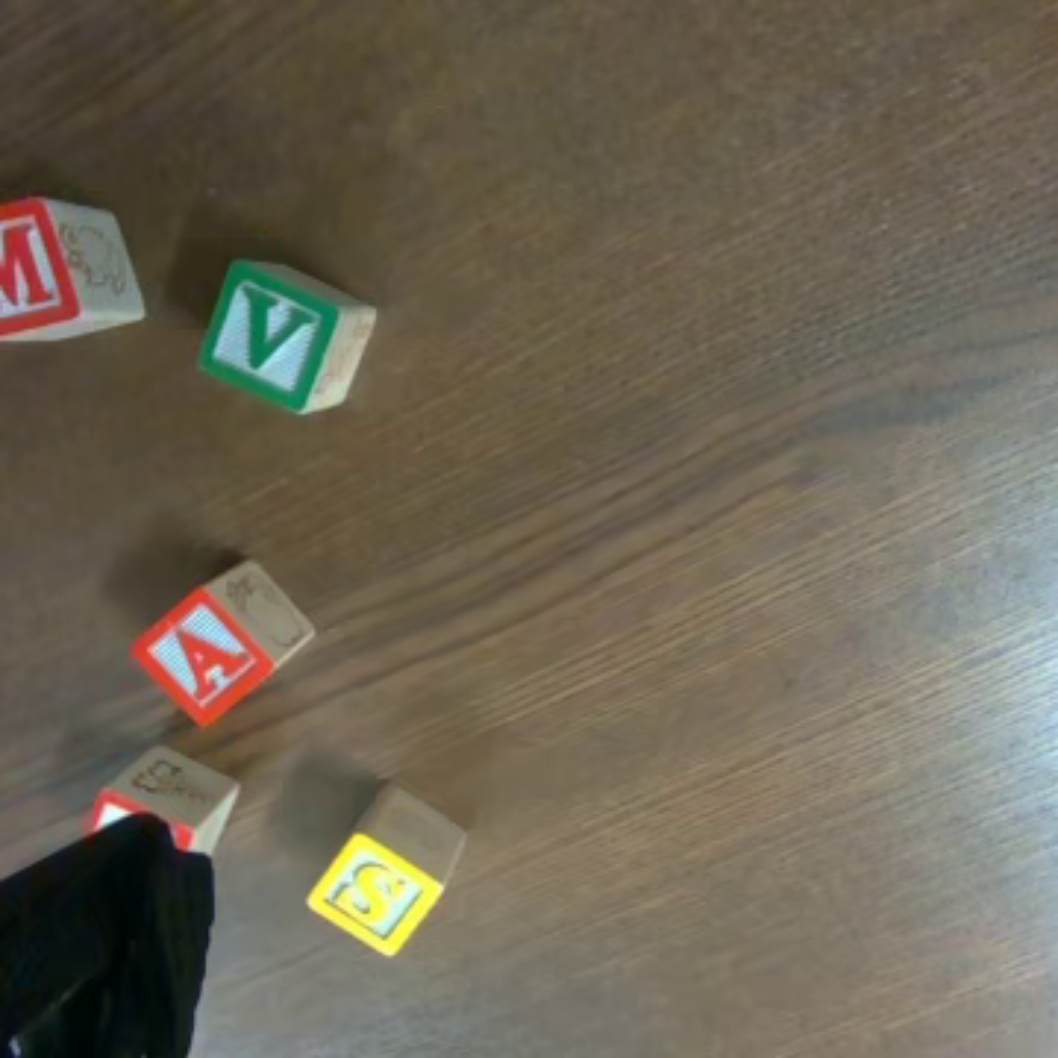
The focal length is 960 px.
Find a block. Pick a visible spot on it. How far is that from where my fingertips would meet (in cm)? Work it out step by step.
Where the fingertips would meet: pixel (648, 877), depth ≈ 9.5 cm
Block: pixel (33, 251), depth ≈ 23.7 cm
Ahead = object depth - fingertip depth = 23.7 - 9.5 = 14.2 cm
Right of the fingertips ≈ -15.4 cm
Down from the fingertips ≈ -10.4 cm
Straight-line distance = √(ahead² + right² + down²) = √(14.2² + (-15.4)² + (-10.4)²) = 23.4 cm
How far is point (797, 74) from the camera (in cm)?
25.1
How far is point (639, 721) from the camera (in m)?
0.29
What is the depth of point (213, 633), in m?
0.26
